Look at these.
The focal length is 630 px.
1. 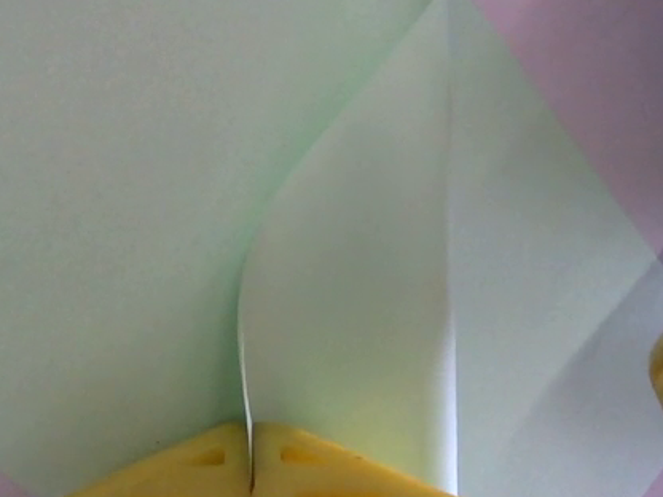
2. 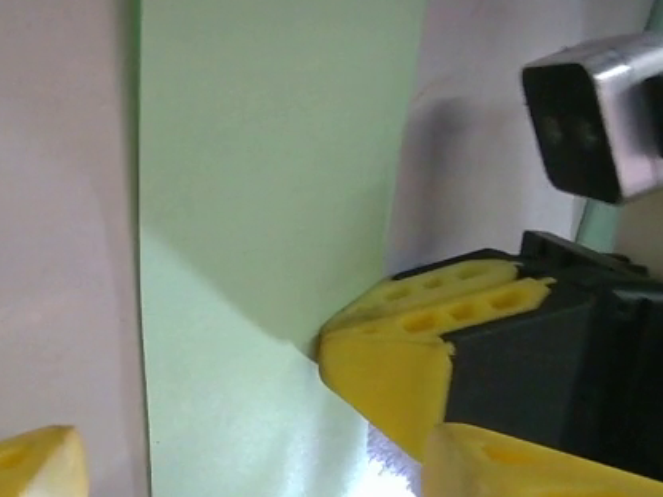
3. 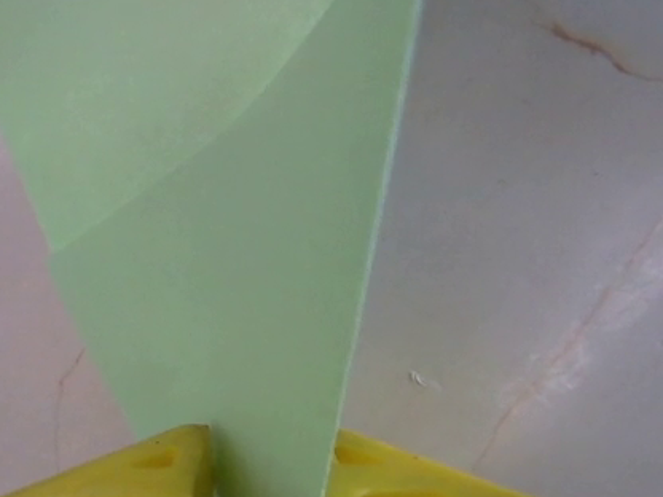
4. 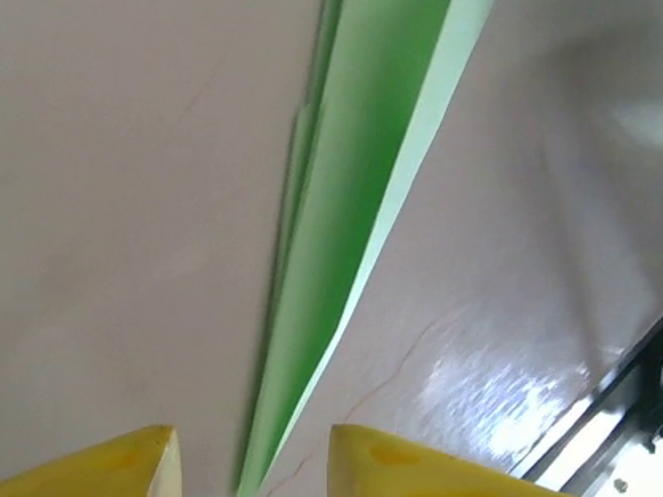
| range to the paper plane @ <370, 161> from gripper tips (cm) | 9.2 |
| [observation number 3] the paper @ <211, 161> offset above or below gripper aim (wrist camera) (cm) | up by 3.5 |
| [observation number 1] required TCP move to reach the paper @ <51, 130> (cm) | left by 2.7, up by 4.7, forward by 1.1 |
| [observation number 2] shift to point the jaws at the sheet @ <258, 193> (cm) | right by 0.2, up by 1.4 |
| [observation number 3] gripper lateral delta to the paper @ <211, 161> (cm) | left by 0.7 |
